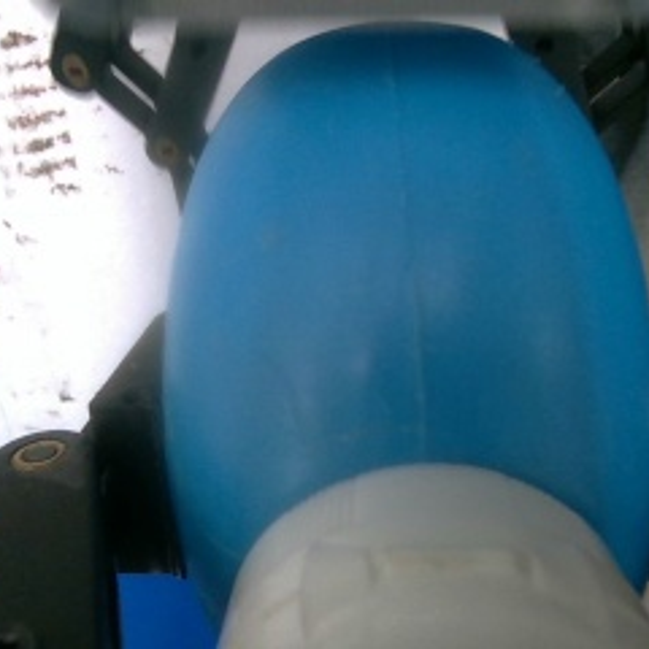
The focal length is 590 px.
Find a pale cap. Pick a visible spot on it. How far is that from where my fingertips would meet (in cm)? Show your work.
Where the fingertips would meet: at (366, 363), depth ≈ 11.4 cm
Pale cap: at (420, 569), depth ≈ 5.1 cm
Ahead = object depth − fingertip depth = 5.1 − 11.4 = -6.3 cm
Right of the fingertips ≈ -0.1 cm
Down from the fingertips ≈ 1.4 cm
Straight-line distance = √(ahead² + right² + down²) = √((-6.3)² + (-0.1)² + 1.4²) = 6.5 cm
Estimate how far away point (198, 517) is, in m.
0.071
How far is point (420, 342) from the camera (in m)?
0.067
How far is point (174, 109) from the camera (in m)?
0.102
